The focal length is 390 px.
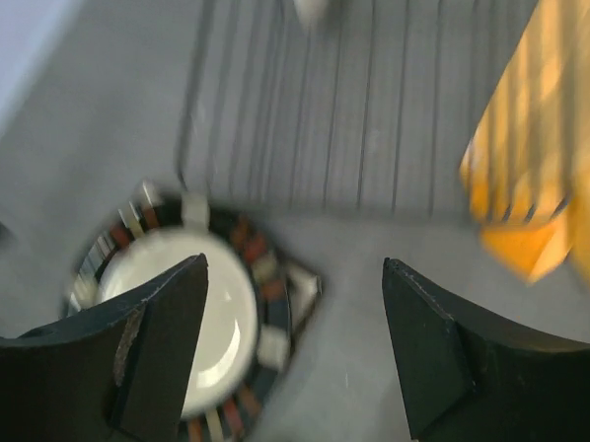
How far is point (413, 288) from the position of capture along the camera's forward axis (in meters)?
0.11

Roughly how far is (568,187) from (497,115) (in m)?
0.10

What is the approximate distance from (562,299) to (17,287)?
51.3 centimetres

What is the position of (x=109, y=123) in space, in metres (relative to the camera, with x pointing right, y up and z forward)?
(-0.201, 0.105, 0.417)

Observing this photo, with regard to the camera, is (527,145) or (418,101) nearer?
(527,145)

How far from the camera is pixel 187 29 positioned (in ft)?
1.36

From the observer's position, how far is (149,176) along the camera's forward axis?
39.4 cm

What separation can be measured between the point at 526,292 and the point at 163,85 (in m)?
0.40

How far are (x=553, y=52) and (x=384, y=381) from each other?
300 mm

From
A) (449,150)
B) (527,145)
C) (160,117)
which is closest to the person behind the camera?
(527,145)

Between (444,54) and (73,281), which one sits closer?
(444,54)

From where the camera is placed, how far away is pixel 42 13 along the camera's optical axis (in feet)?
1.54

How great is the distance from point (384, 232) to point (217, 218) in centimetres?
15.0

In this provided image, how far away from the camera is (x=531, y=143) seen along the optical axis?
11.48 inches

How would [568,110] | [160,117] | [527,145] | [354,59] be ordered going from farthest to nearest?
[160,117] > [354,59] > [527,145] > [568,110]

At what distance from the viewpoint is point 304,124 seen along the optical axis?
365 mm

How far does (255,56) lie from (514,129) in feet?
0.82

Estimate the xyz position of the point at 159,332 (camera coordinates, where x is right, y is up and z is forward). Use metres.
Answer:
(-0.035, -0.029, 0.099)

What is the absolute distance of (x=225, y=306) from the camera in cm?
34.0

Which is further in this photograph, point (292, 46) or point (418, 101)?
point (292, 46)

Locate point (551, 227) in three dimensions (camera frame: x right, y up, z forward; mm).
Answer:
(179, -5, 265)

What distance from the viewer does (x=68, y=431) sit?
0.07m

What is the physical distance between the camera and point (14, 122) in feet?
1.47
